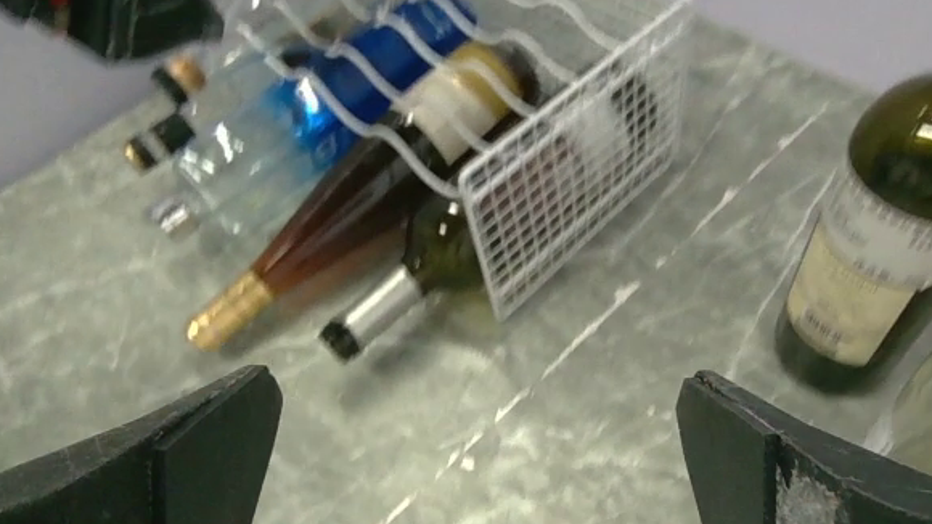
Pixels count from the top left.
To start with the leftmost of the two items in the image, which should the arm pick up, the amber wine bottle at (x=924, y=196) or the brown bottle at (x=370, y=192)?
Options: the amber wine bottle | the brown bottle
the brown bottle

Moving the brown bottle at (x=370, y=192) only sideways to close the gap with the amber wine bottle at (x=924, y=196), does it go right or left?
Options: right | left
right

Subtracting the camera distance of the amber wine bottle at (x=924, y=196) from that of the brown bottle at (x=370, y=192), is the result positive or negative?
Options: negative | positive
positive

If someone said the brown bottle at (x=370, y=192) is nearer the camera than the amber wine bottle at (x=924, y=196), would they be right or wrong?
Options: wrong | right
wrong

